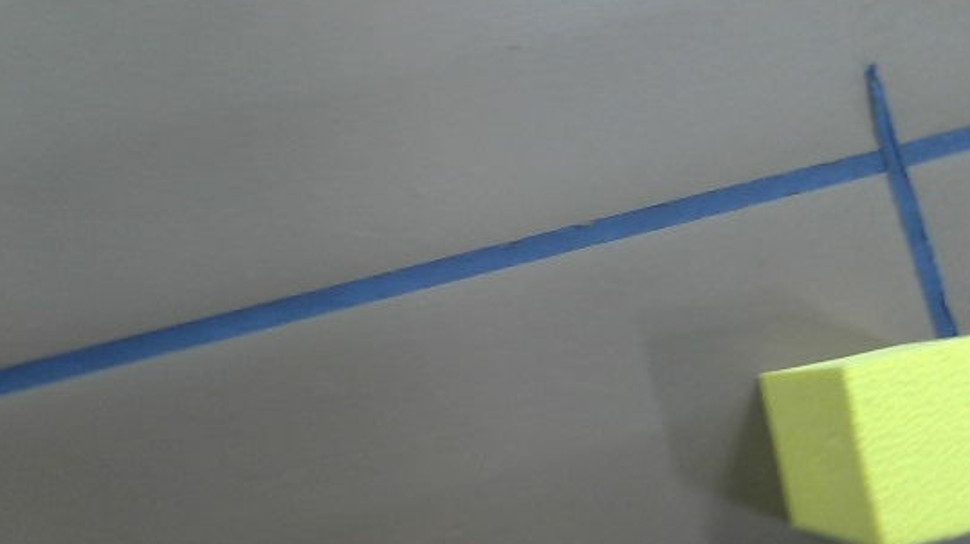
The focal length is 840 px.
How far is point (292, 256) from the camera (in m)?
0.318
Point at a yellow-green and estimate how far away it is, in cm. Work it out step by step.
Location: (905, 449)
Opposite edges: (884, 350), (925, 542)
Size in pixels = sqrt((925 - 884)^2 + (542 - 350)^2) = 196 px
True size ≈ 6.1 cm
Distance = focal length * true size / size in pixels = 840 * 6.1 / 196 = 26.1 cm
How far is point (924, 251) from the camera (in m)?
0.340
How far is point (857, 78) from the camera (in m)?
0.346
